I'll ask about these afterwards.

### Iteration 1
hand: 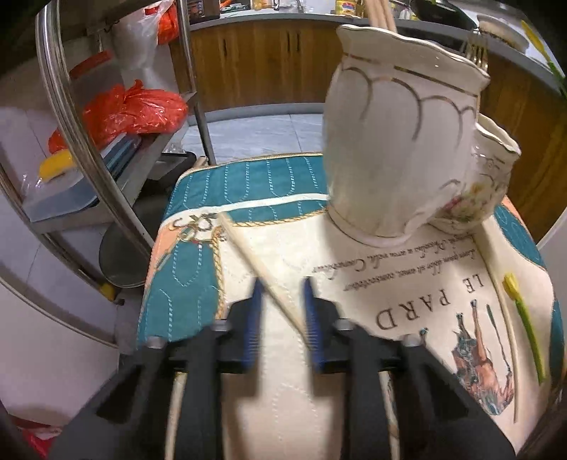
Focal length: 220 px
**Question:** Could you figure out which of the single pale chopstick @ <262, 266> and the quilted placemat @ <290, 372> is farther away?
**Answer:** the single pale chopstick


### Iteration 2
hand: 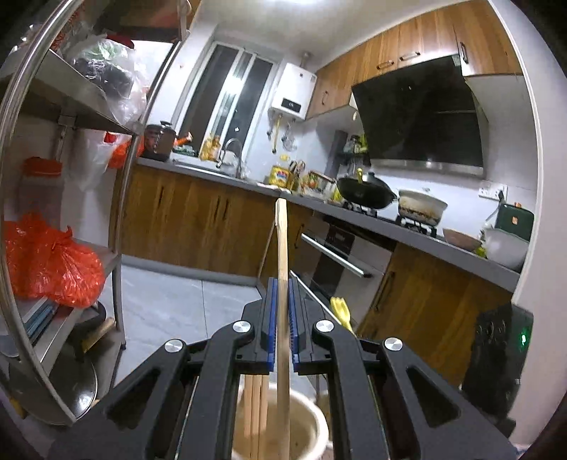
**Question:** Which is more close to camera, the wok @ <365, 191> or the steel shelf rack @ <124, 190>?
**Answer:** the steel shelf rack

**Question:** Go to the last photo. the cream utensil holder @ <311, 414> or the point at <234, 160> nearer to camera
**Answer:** the cream utensil holder @ <311, 414>

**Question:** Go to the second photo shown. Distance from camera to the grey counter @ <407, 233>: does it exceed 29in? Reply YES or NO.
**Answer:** NO

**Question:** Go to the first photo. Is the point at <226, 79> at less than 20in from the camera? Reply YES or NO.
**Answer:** NO

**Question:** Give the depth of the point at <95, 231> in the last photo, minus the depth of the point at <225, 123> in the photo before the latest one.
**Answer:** -15.8in

